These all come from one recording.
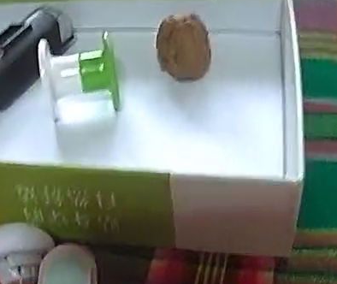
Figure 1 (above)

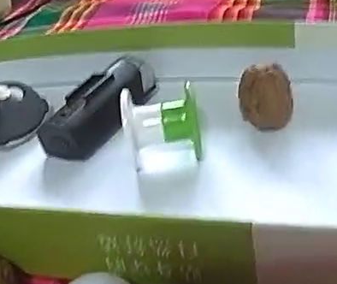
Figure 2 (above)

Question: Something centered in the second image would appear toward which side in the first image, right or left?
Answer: Left.

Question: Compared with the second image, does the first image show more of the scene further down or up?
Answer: Down.

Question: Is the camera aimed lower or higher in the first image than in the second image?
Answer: Lower.

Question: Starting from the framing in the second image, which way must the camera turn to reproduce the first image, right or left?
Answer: Right.

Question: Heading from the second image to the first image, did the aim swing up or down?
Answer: Down.

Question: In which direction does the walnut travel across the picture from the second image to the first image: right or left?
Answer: Left.

